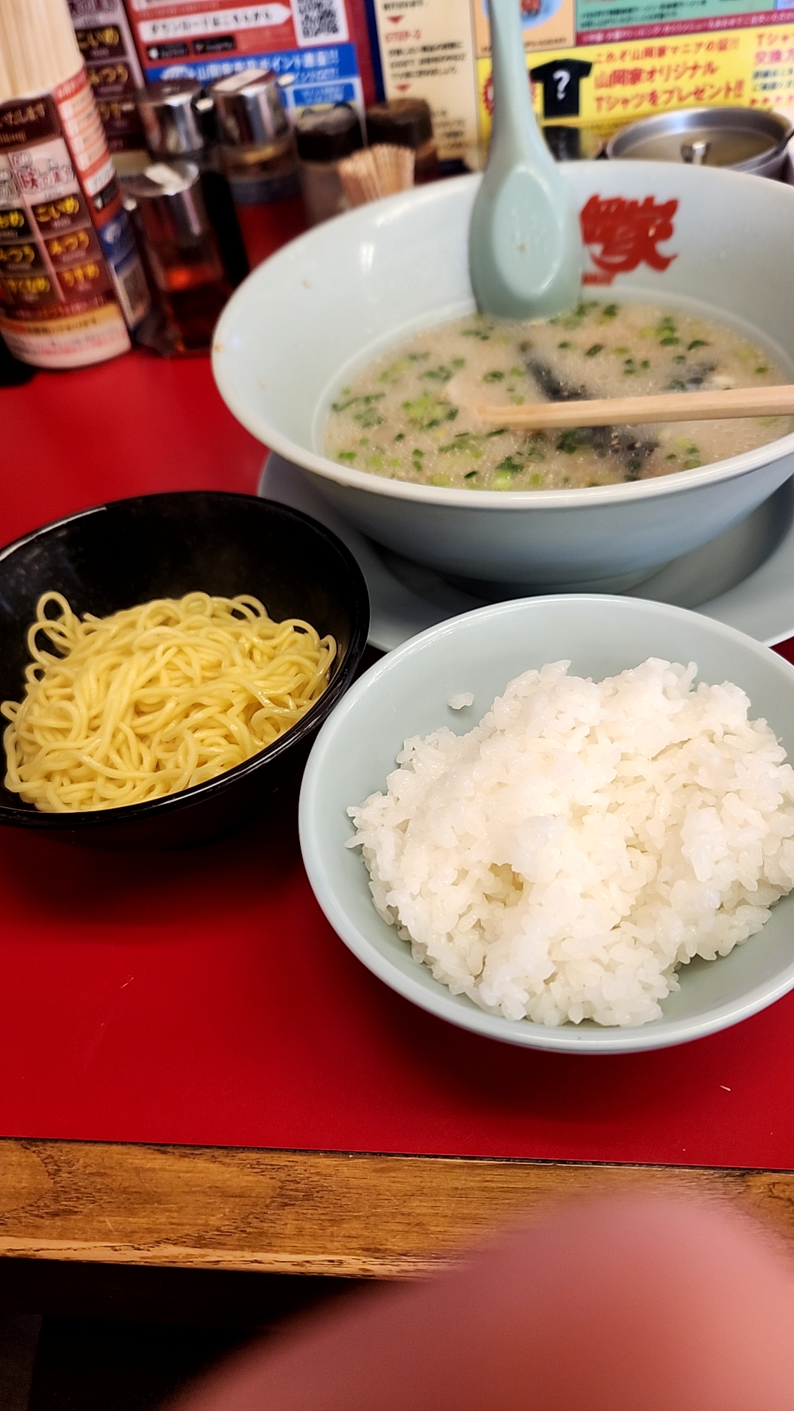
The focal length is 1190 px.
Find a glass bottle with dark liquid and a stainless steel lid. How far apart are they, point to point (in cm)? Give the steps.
Glass bottle with dark liquid: pixel (180, 251), depth ≈ 65.7 cm
Stainless steel lid: pixel (706, 139), depth ≈ 64.0 cm
Difference in the image plane ≈ 29.2 cm
Depth difference = 65.7 - 64.0 = 1.7 cm
Total distance = √(difference in the image plane² + depth difference²) = √(29.2² + 1.7²) = 29.2 cm
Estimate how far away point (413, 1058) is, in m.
0.38
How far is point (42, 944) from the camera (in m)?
0.42
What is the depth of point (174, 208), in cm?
63.2
